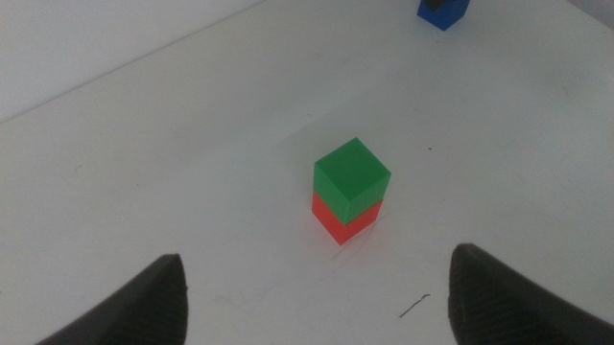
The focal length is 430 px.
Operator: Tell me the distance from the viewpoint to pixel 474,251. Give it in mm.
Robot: 110 millimeters
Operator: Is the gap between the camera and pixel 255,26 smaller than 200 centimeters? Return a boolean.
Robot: True
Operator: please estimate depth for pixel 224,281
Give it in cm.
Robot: 44.2 centimeters
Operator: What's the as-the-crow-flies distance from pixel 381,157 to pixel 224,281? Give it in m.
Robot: 0.240 meters
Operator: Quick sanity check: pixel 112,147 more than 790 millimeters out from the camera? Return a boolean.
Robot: False
